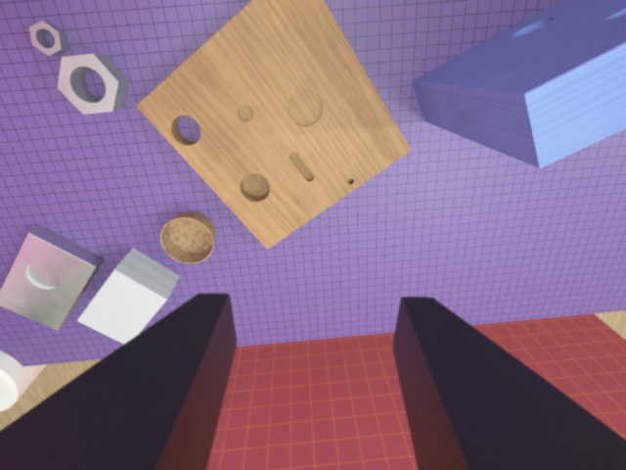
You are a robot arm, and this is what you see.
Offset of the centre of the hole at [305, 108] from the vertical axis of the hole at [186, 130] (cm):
9.6
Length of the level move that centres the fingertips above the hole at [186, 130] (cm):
8.9
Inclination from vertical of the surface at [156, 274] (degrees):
0
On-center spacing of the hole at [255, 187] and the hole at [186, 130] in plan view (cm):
7.0
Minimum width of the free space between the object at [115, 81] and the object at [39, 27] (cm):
0.7
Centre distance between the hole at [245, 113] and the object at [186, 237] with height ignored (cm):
12.5
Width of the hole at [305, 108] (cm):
2.7
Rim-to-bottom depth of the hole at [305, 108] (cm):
0.3
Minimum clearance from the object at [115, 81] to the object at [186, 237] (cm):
9.4
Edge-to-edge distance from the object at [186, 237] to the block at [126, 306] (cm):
2.7
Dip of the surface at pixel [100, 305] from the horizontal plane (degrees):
0
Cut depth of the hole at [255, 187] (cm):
1.5
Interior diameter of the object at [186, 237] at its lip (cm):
4.5
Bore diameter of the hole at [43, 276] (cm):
3.0
